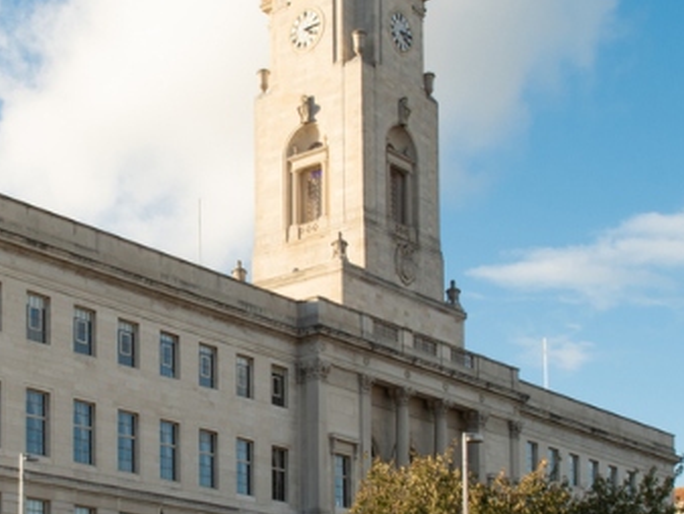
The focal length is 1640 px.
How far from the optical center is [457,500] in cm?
5677

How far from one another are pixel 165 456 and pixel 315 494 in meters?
9.12

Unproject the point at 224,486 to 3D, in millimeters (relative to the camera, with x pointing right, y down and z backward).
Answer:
(-4969, 9707, -69094)

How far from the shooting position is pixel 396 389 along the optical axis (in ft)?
260

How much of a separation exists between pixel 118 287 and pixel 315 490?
14.4 m

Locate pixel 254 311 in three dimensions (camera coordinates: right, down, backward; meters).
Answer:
(-3.83, 2.41, -71.92)

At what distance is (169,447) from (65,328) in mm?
7795

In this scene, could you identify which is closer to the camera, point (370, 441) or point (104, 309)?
point (104, 309)

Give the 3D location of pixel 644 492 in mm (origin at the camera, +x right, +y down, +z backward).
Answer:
(12562, 9840, -69750)

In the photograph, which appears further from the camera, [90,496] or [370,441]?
[370,441]

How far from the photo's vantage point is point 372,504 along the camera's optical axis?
192 feet

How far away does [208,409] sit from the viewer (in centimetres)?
6889

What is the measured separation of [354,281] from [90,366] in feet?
66.5

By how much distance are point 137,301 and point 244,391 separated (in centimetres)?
813

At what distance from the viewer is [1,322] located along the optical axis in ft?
195

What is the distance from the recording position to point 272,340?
241 ft

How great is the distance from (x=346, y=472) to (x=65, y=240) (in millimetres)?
19637

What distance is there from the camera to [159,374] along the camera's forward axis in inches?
2622

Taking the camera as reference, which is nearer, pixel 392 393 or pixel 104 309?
pixel 104 309

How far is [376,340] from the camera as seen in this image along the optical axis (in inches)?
3070

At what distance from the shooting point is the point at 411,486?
57.9 m
